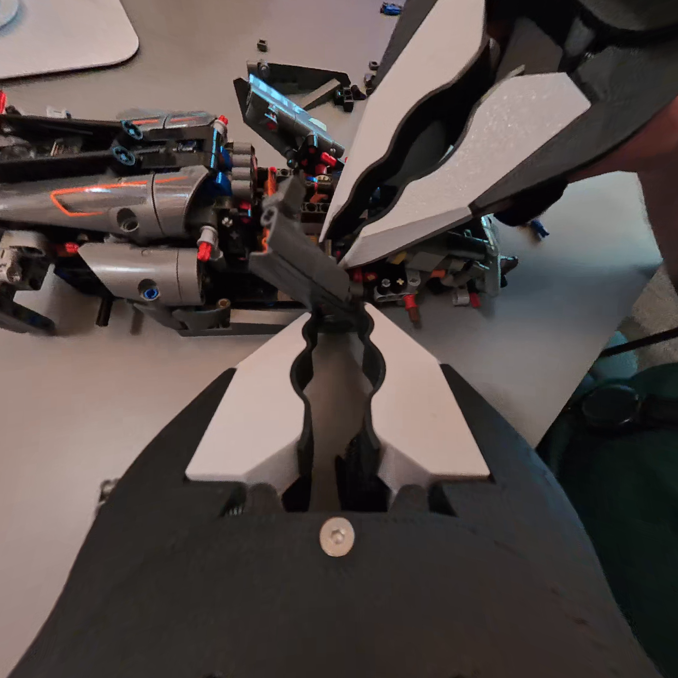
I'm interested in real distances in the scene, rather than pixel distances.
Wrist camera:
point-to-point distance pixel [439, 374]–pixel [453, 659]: 6.4 centimeters
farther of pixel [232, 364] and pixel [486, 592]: pixel [232, 364]
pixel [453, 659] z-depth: 3.7 centimeters
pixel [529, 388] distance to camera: 17.4 centimeters
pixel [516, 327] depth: 18.8 centimeters
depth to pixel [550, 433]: 17.3 centimeters
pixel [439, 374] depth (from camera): 9.0 centimeters
